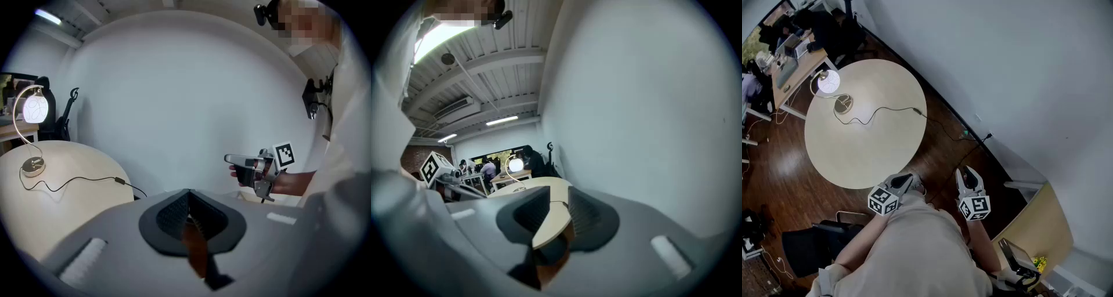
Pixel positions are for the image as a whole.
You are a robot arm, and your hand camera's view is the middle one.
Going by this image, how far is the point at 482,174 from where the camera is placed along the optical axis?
214.5cm

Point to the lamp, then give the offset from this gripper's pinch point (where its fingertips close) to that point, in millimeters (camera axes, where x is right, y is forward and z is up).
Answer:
(514, 165), offset (-390, 662, -134)

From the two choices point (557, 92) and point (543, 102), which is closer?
point (557, 92)

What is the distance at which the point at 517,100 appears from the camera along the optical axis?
253.2 cm

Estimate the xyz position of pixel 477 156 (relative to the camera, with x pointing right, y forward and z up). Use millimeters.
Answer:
(-4204, 3650, -588)

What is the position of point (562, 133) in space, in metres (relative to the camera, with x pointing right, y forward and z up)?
(0.092, 1.625, 0.238)

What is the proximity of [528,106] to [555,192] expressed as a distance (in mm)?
3691

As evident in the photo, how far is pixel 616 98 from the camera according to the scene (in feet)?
1.556

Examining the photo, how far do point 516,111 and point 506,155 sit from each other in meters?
2.233

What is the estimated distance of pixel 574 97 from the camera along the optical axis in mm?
952

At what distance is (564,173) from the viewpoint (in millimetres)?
2079

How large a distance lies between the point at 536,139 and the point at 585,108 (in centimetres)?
382.9

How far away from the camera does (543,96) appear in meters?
2.376

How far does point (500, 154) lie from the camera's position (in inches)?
156.97

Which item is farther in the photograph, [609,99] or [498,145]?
[498,145]

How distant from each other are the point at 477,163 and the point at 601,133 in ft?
18.397

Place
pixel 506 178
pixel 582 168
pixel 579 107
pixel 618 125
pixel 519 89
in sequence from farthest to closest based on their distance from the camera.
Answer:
pixel 519 89, pixel 506 178, pixel 582 168, pixel 579 107, pixel 618 125

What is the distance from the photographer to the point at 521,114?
4.058 m
